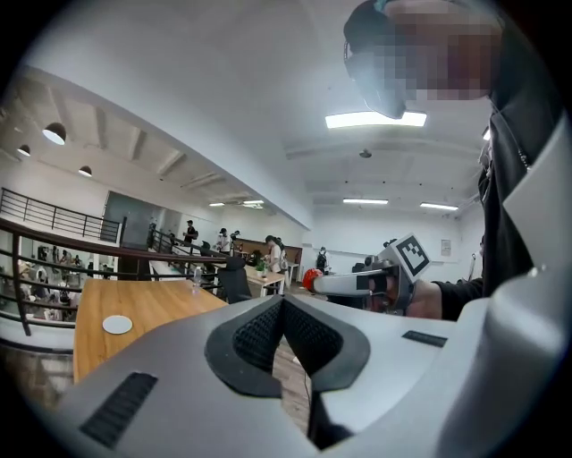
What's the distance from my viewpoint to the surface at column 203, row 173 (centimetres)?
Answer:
417.9cm.
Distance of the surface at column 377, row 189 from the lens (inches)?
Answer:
125.9in.
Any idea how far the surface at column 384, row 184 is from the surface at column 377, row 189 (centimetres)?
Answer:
26.9cm.
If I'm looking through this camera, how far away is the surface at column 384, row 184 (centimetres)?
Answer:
293.8cm.
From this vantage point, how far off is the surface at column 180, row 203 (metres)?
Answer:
5.139m.
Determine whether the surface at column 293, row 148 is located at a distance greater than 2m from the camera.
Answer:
Yes.
